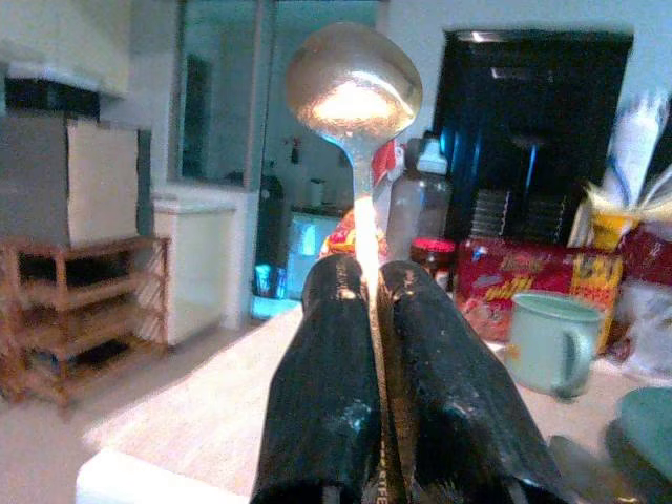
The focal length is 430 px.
Give me the range from the camera to the spoon at pixel (353, 90). (in inches)
5.0
The point at (263, 344) is how far from the camera, in inches?
17.2
What distance separates the point at (440, 309) from the camera, in inches?
2.8
